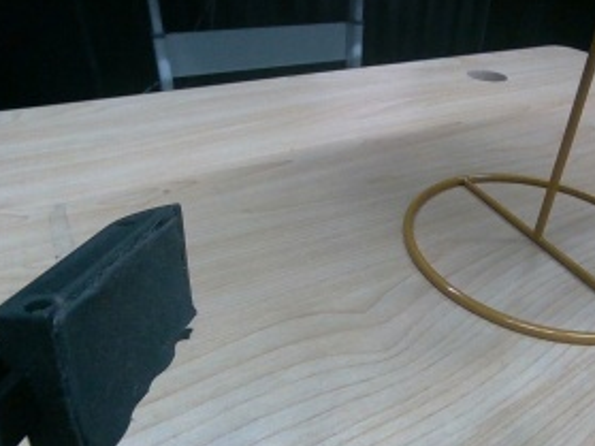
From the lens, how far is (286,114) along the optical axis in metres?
0.44

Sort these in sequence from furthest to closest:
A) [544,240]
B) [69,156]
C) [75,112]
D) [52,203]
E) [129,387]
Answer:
[75,112], [69,156], [52,203], [544,240], [129,387]

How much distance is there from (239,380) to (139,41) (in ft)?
5.58

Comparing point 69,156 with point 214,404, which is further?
point 69,156

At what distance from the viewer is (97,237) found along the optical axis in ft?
0.27

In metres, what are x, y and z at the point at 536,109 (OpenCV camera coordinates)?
(0.248, -0.118, 0.451)

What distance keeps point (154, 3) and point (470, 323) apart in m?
1.57

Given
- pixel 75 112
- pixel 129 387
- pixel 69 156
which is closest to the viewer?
pixel 129 387

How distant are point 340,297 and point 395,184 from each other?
0.401 ft

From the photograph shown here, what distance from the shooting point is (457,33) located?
2.53 m

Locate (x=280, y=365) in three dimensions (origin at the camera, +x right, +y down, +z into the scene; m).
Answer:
(-0.006, 0.060, 0.199)

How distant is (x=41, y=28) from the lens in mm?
1501

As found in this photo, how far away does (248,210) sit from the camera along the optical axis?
30.1cm

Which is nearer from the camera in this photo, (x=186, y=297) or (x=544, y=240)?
(x=186, y=297)

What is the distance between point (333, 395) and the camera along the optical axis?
0.18 m

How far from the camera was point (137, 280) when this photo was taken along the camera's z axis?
79 mm

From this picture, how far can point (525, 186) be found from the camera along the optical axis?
0.32m

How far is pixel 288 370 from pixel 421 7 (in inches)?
102.61

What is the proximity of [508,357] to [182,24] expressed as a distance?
6.171 feet

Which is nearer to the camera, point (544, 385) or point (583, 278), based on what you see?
point (544, 385)

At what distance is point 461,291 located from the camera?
0.23 m

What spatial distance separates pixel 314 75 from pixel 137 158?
0.797 feet

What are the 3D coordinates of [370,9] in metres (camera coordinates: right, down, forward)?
(0.371, -1.085, 2.297)
